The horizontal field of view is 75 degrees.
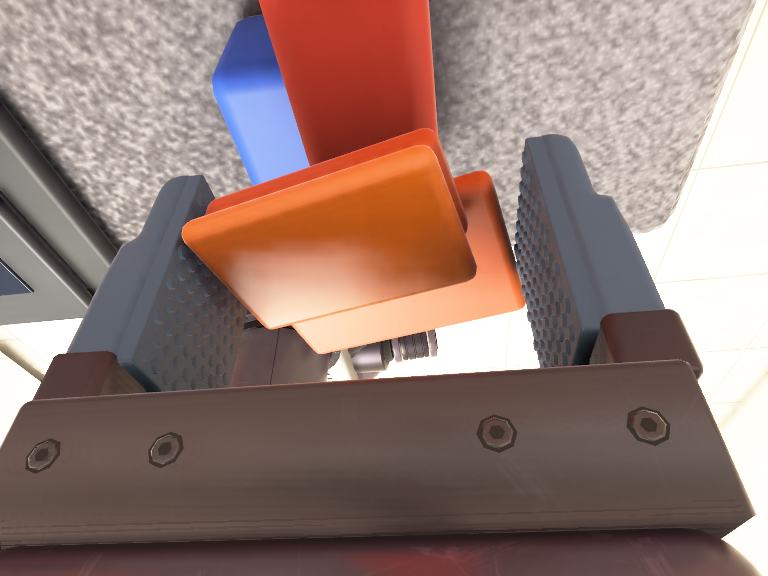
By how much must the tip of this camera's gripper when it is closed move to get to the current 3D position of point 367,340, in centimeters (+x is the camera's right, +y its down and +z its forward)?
(-0.2, 3.5, 2.9)

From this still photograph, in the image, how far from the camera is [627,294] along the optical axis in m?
0.080

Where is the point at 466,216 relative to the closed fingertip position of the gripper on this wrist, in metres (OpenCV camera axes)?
(0.022, 0.002, -0.015)

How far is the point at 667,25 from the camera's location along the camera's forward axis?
7.59 inches

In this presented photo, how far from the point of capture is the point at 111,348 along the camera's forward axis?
88mm

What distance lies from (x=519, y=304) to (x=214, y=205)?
87mm

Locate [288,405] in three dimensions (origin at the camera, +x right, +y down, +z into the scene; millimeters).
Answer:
(-13, 16, 68)

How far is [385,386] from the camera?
0.224 feet

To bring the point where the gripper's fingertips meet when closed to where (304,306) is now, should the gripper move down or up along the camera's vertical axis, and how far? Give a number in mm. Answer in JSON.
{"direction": "down", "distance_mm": 23}

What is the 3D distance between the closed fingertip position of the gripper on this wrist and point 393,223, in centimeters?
3.3

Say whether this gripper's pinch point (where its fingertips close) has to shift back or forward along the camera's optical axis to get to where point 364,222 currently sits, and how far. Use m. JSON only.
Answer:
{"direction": "back", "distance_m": 0.032}

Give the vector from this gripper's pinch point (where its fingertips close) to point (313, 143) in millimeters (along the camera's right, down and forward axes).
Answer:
(-17, -22, 11)

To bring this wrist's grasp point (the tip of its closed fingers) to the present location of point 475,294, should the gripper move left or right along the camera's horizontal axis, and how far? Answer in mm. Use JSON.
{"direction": "right", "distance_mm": 29}

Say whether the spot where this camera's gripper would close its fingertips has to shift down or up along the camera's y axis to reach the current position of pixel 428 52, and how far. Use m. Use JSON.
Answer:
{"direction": "up", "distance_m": 0.040}

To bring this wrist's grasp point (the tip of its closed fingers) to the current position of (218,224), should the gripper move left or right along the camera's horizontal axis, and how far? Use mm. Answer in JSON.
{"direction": "left", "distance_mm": 30}

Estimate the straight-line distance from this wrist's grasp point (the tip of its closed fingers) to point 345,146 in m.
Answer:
0.025

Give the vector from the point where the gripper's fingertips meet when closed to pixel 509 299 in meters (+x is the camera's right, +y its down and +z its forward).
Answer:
(0.039, 0.022, 0.013)

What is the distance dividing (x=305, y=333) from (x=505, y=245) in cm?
6.7

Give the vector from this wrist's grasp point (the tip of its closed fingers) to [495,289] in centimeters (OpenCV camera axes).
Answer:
(3.4, 1.9, 1.0)

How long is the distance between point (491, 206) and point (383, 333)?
0.056 metres
